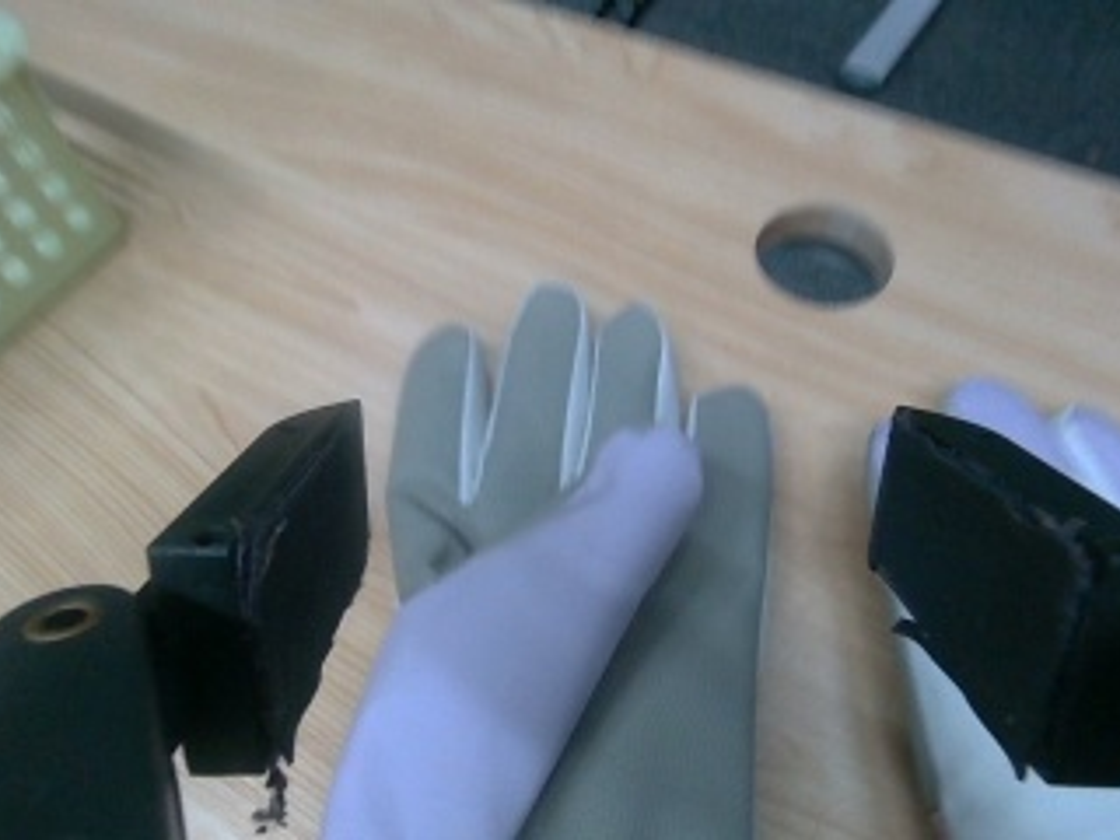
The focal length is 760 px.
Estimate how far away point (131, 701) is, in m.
0.054
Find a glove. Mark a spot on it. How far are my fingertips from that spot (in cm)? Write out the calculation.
Where the fingertips would meet: pixel (605, 463), depth ~ 11.2 cm
Glove: pixel (544, 729), depth ~ 17.0 cm
Ahead = object depth - fingertip depth = 17.0 - 11.2 = 5.8 cm
Right of the fingertips ~ -0.9 cm
Down from the fingertips ~ 6.3 cm
Straight-line distance = sqrt(ahead**2 + right**2 + down**2) = sqrt(5.8**2 + (-0.9)**2 + 6.3**2) = 8.6 cm
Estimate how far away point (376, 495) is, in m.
0.246
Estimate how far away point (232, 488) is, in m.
0.075
